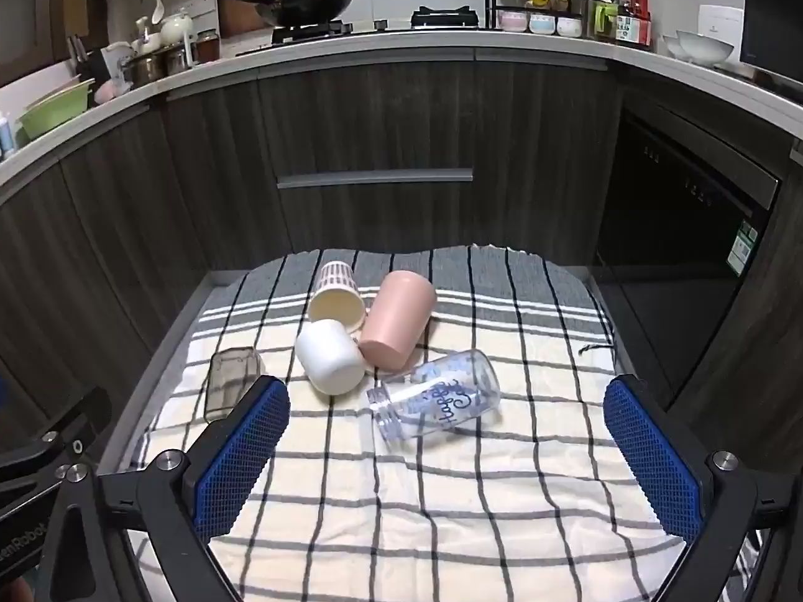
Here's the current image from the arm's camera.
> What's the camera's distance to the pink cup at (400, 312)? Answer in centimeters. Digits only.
43.8
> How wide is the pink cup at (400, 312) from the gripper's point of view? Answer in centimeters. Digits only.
6.5
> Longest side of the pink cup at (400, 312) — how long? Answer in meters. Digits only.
0.121
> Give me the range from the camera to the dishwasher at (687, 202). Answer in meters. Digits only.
0.648
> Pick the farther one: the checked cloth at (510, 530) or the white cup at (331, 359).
white cup
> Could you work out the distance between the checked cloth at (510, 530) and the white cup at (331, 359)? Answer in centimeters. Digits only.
24.7
